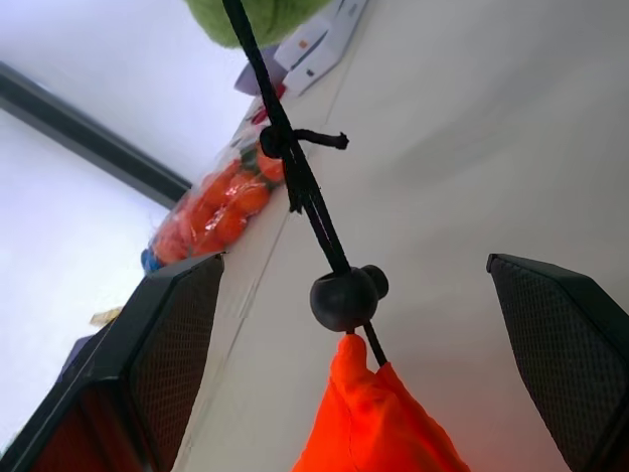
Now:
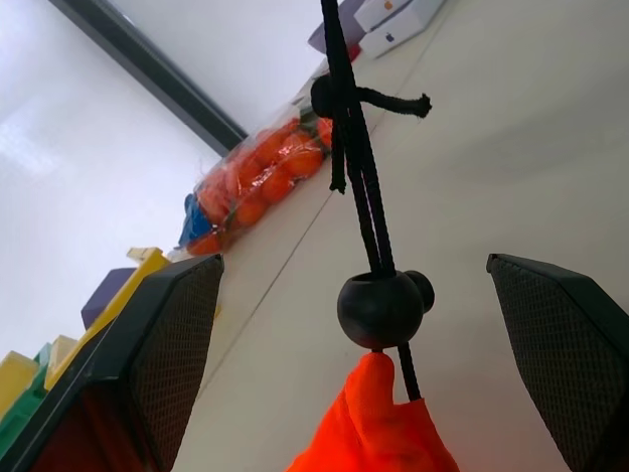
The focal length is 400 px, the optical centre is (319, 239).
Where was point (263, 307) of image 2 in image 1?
[237, 341]
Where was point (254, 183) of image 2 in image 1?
[207, 227]
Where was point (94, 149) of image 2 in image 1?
[36, 225]
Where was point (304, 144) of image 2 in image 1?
[249, 182]
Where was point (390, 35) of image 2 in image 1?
[310, 71]
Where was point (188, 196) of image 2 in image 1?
[144, 252]
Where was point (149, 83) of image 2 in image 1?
[84, 149]
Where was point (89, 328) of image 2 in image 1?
hidden
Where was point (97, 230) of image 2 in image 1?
[52, 307]
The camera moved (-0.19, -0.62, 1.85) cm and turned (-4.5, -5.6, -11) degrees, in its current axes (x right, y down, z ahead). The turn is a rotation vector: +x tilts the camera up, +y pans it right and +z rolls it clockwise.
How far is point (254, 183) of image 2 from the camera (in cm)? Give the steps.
In image 1: (207, 227)
Lens distortion: small
Without the rotation = (207, 227) rotated by (4.5, 5.6, 11) degrees = (255, 179)
Shift in y = 179 - 183 = -4 px, too small to triangulate
Estimated depth ~ 39.9 cm
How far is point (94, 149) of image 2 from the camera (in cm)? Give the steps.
In image 1: (36, 225)
Lens distortion: small
Without the rotation = (36, 225) rotated by (4.5, 5.6, 11) degrees = (98, 148)
Shift in x = 98 - 94 = 4 px, too small to triangulate
Estimated depth ~ 82.9 cm
